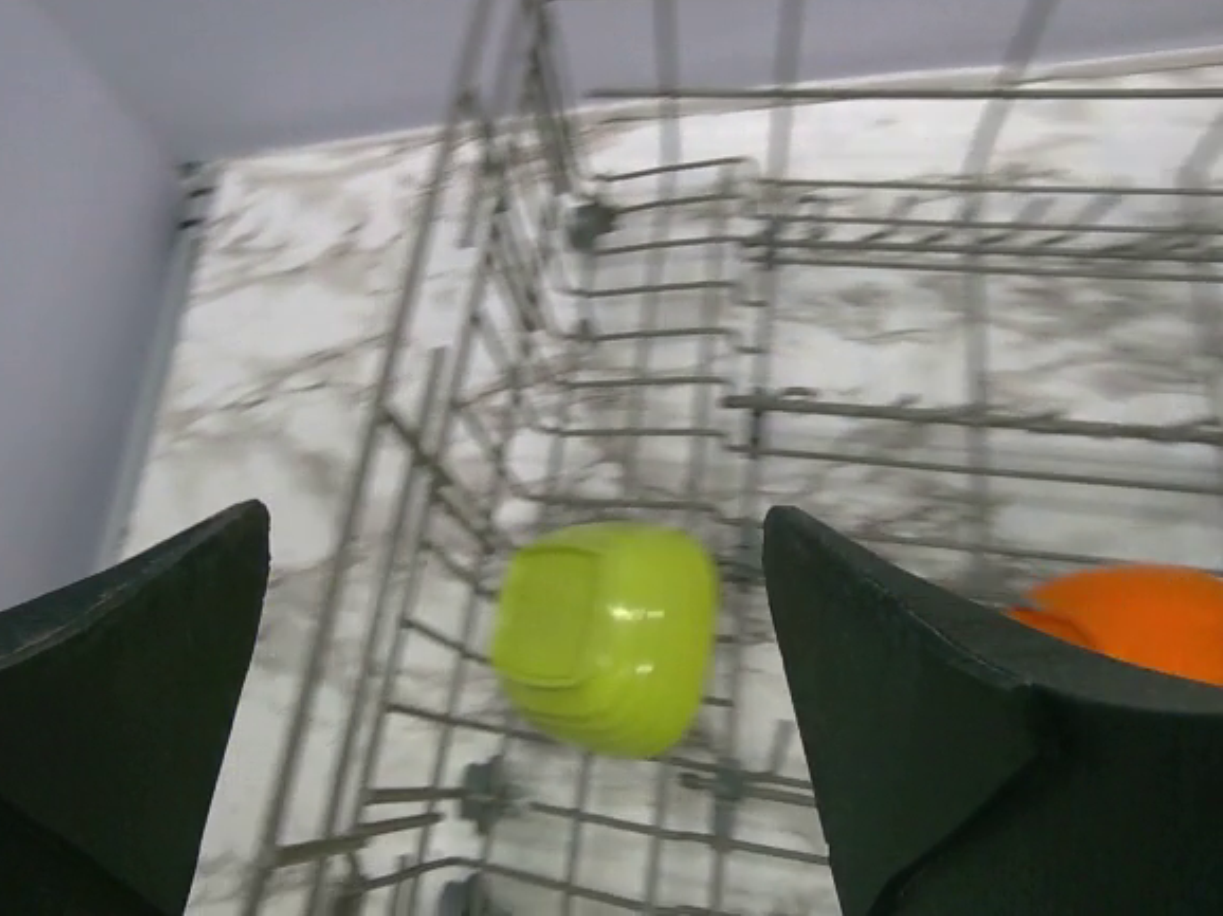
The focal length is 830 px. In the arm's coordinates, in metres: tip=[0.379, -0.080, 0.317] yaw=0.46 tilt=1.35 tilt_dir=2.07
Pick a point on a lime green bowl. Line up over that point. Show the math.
Lime green bowl: at (604, 625)
Going straight down, the gripper lands at: (622, 690)
Error right in the picture: about -0.007 m
Error up in the picture: about 0.025 m
Picture right, in the arm's axes = (cos(yaw), sin(yaw)) = (cos(0.46), sin(0.46)) = (0.896, 0.444)
Picture up, in the arm's axes = (-sin(yaw), cos(yaw)) = (-0.444, 0.896)
Move = error right * picture right + error up * picture up = -0.007 * (0.896, 0.444) + 0.025 * (-0.444, 0.896) = (-0.017, 0.019) m
Target = tip + move = (0.379, -0.080) + (-0.017, 0.019) = (0.362, -0.061) m
Distance to move = sqrt((-0.017)^2 + 0.019^2) = 0.025 m
Lined up before the move (within 0.02 m)? 0.025 >= 0.02, so no
